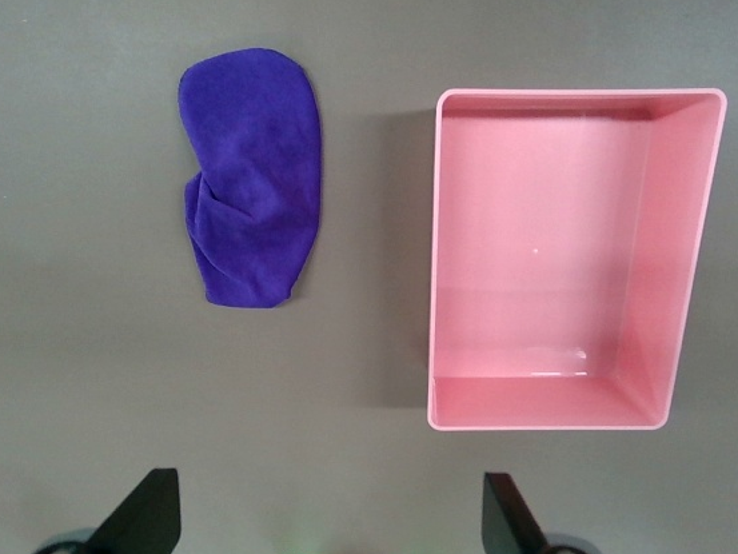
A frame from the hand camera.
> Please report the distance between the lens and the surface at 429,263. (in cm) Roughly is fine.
57 cm
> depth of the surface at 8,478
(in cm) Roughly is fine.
66 cm
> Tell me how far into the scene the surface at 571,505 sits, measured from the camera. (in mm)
653 mm
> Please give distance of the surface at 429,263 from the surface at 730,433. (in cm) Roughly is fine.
43 cm
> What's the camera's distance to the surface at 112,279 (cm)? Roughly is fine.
58 cm
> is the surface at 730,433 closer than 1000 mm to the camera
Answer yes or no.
yes
